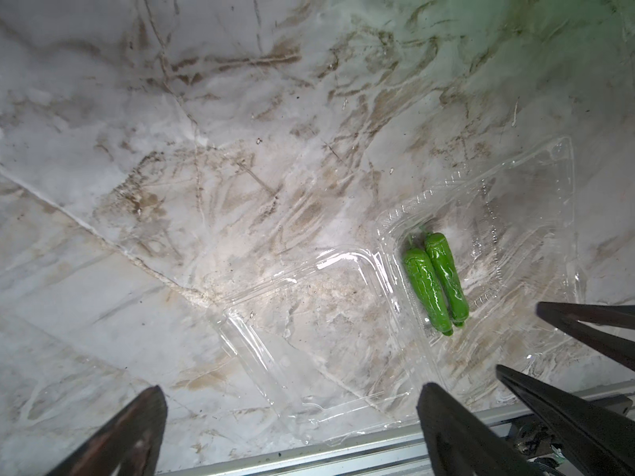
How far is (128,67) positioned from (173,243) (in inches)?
3.98

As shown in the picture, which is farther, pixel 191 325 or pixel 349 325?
pixel 349 325

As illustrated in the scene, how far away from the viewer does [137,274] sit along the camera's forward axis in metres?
0.177

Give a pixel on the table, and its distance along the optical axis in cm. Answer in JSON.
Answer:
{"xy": [82, 165], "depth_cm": 15.2}

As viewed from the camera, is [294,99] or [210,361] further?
[210,361]

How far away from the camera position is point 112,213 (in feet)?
0.535

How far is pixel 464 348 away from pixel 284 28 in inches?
12.50

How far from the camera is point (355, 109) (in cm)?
19.2

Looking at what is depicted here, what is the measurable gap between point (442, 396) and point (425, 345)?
0.691 ft

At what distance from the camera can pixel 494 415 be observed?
0.347 meters

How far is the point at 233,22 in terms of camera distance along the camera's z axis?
0.157 metres

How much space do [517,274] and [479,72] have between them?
0.604ft

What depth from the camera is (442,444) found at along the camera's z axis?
0.273 ft

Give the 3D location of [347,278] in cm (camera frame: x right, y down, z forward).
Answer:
(2.4, 3.3, 22.9)

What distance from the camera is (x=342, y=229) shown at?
21.5cm

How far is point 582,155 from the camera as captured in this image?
0.866ft

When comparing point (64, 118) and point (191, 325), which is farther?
point (191, 325)

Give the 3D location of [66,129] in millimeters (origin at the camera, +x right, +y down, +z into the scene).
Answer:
(-146, -60, 145)
